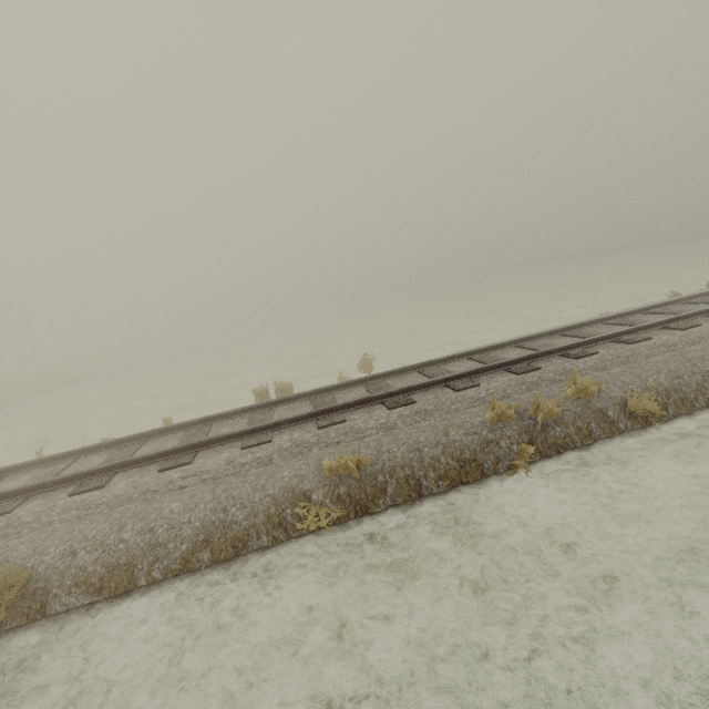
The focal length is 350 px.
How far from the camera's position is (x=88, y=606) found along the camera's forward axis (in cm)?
443

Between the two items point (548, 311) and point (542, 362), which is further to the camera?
point (548, 311)

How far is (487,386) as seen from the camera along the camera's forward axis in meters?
7.07

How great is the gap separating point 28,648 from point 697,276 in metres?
30.8

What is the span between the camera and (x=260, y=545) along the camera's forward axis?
4.82 m

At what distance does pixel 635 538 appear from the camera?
4469 mm

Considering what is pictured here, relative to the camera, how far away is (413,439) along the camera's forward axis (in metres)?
5.82

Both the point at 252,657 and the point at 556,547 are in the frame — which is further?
the point at 556,547

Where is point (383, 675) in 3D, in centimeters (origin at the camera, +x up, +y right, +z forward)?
(-318, 29, 351)

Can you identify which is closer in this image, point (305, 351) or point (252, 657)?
point (252, 657)

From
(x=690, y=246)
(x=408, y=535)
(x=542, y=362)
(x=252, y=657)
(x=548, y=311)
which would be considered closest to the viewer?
(x=252, y=657)

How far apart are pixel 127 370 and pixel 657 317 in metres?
33.5

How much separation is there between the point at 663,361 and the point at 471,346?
9.30 meters

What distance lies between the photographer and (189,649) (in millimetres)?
4152

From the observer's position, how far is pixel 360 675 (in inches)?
140

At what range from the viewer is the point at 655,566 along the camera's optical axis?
13.3ft

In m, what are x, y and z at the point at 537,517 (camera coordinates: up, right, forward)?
(-2.34, 2.62, 5.07)

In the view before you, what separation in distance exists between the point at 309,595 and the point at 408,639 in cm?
136

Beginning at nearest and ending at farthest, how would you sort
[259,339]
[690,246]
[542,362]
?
[542,362] → [259,339] → [690,246]

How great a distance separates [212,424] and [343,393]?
310 centimetres

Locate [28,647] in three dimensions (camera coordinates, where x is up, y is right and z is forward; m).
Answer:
(-3.50, -3.89, 4.23)

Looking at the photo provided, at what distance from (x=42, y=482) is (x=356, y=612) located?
19.1 ft

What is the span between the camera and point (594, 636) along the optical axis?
3477mm
